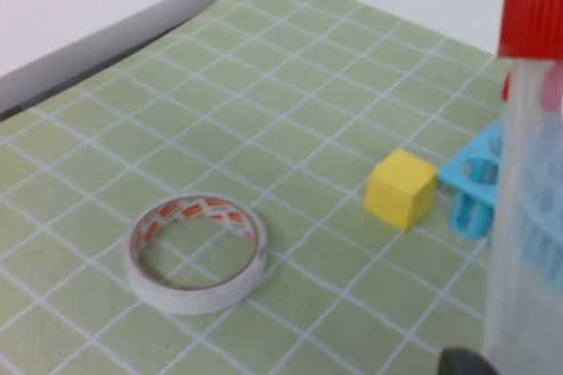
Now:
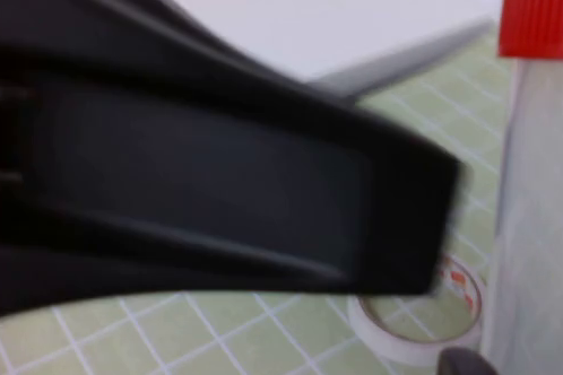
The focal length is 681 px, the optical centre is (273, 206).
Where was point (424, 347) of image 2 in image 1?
[210, 292]
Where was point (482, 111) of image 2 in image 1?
[240, 51]
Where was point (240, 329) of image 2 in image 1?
[7, 325]
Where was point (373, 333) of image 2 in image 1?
[154, 292]
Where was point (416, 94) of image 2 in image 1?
[172, 45]
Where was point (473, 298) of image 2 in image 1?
[251, 233]
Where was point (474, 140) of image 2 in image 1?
[235, 81]
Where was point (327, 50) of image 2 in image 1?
[71, 15]
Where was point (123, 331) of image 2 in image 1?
out of view
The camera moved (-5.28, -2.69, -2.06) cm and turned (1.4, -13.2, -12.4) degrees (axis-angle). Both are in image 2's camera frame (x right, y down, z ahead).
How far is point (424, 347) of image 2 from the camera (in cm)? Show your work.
Match in image 1: (210, 292)
Lens distortion: small
With the camera's turn undone = (210, 292) rotated by (-1.4, 13.2, 12.4) degrees = (347, 311)
Disparity in x = 347 − 424 = -77 px
Pixels from centre = 347 − 273 = 74 px
Depth = (focal length × move right − pixels from centre × move ahead) ÷ disparity = (681 × (-5.28) − 74 × (-2.06)) ÷ (-77) = (-3595.68 − (-152.44)) ÷ (-77) = -3443.24 ÷ (-77) = 44.7 cm
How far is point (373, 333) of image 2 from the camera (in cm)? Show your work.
Match in image 1: (154, 292)
Lens distortion: small
With the camera's turn undone = (154, 292) rotated by (-1.4, 13.2, 12.4) degrees = (294, 297)
Disparity in x = 294 − 373 = -79 px
Pixels from centre = 294 − 273 = 21 px
Depth = (focal length × move right − pixels from centre × move ahead) ÷ disparity = (681 × (-5.28) − 21 × (-2.06)) ÷ (-79) = (-3595.68 − (-43.26)) ÷ (-79) = -3552.42 ÷ (-79) = 45.0 cm
